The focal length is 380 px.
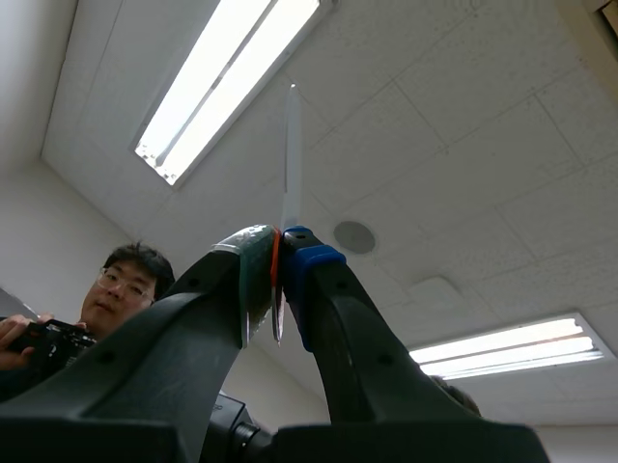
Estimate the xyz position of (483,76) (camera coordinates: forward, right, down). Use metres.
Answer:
(1.118, 0.502, -0.457)

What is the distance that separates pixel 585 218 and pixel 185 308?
156.5 cm

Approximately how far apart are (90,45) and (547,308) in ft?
7.412

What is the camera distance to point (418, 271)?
5.713 ft

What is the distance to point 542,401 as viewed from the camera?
82.02 inches

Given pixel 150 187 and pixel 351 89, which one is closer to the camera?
pixel 351 89

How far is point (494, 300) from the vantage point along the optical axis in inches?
66.96

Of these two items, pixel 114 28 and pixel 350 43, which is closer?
pixel 350 43

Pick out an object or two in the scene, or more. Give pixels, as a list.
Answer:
- thin clear strip (290, 153)

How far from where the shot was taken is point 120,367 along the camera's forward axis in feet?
0.198

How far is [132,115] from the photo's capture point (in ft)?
5.766

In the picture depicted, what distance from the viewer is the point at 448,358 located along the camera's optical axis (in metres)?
2.125

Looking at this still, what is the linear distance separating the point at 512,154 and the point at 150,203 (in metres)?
1.849

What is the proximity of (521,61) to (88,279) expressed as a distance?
235.7 cm

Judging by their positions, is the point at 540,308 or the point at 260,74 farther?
the point at 540,308

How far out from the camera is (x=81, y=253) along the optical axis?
2.207 m

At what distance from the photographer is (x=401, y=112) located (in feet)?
4.188

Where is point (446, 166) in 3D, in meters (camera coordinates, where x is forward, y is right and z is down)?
(1.350, 0.471, -0.227)
